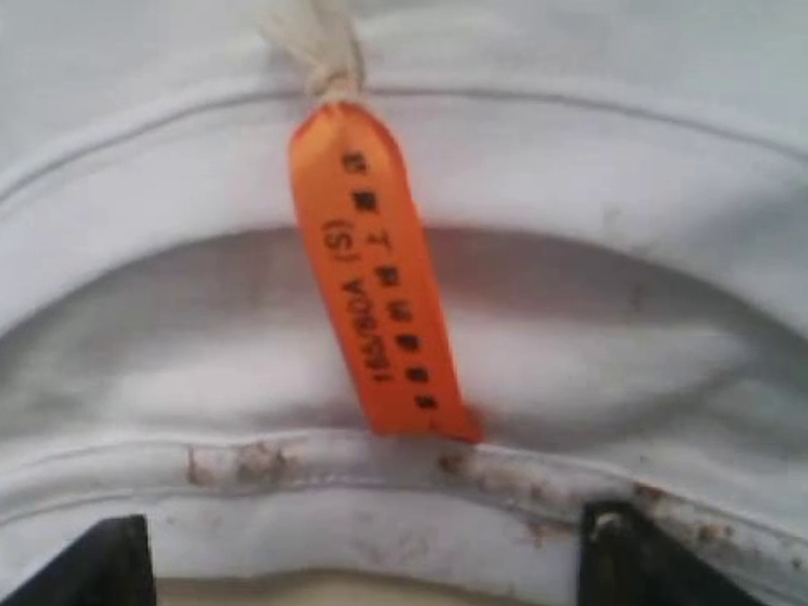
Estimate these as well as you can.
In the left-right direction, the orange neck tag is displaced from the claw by 2 mm to the right.
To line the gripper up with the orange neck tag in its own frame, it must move 42 mm up.
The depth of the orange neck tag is 106 mm.
